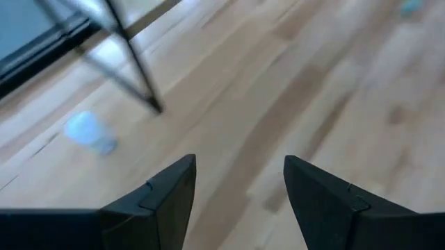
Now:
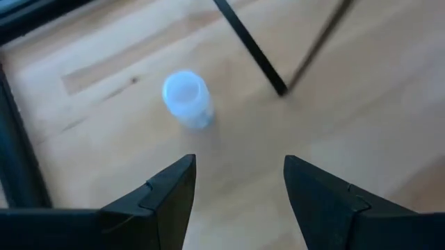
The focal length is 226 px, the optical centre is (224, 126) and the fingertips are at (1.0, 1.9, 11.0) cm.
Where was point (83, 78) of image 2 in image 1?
[15, 145]
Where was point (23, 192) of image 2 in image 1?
out of view
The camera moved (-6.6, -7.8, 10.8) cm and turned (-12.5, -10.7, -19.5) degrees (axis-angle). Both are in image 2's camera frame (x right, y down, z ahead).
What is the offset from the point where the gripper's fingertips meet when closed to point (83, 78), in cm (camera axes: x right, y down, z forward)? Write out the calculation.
Match in image 1: (15, 145)
Lens distortion: small
With the camera's turn undone = (15, 145) rotated by (12.5, 10.7, 19.5) degrees = (89, 40)
Parallax in y = 40 − 78 = -38 px
Pixels from centre = 40 − 126 = -86 px
Depth = (focal length × move down − pixels from centre × move ahead) ÷ parallax = (226 × (-7.8) − (-86) × 10.8) ÷ (-38) = (-1762.8 − (-928.8)) ÷ (-38) = -834 ÷ (-38) = 21.9 cm
Right of the camera ≈ -13.8 cm
Down from the camera ≈ -4.8 cm
Offset = (right, down, depth) − fingertips = (-13.8, -4.8, 21.9) − (1.0, 1.9, 11.0) = (-14.8, -6.7, 10.9) cm
Would closing now pinch that exact spot? no
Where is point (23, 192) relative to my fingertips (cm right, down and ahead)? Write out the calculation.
Match in image 1: out of view, so can't triangulate
Depth by eye ≈ 18.9 cm
Right of the camera ≈ -17.0 cm
Down from the camera ≈ 5.6 cm
Offset = (right, down, depth) − fingertips = (-17.0, 5.6, 18.9) − (1.0, 1.9, 11.0) = (-18.0, 3.7, 7.9) cm
Would closing now pinch that exact spot? no
